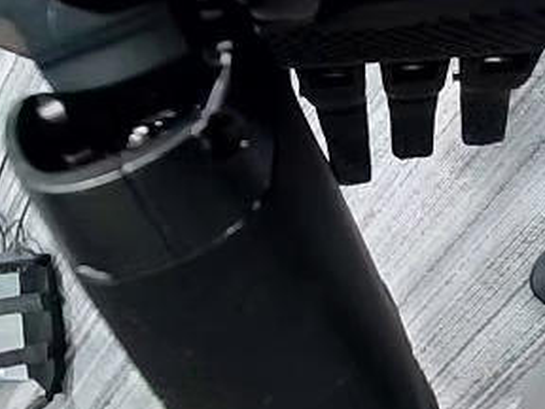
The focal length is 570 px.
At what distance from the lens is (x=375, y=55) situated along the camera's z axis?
0.254 ft

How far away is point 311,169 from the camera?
80 mm

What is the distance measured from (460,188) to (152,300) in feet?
1.928

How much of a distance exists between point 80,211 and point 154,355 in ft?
0.080

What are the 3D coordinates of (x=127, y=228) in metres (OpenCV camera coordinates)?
(-0.016, 0.003, 0.067)

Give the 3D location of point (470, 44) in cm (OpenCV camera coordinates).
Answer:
(2.6, -2.2, 7.4)

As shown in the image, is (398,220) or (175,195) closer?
(175,195)

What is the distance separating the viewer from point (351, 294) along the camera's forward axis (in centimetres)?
8.4

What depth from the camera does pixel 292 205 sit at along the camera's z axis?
75mm

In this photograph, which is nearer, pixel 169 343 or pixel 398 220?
pixel 169 343

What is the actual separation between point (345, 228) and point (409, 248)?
58.6 centimetres

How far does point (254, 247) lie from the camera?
7.3 centimetres

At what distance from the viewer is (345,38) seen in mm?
71

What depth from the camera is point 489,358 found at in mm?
598

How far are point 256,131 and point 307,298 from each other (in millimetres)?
24

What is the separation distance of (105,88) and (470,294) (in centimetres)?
59.9

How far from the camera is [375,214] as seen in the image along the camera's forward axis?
67.4 cm

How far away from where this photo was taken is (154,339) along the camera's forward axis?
78mm

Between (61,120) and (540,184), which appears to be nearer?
(61,120)

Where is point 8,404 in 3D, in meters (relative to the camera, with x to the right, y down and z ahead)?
(-0.437, 0.335, 1.014)
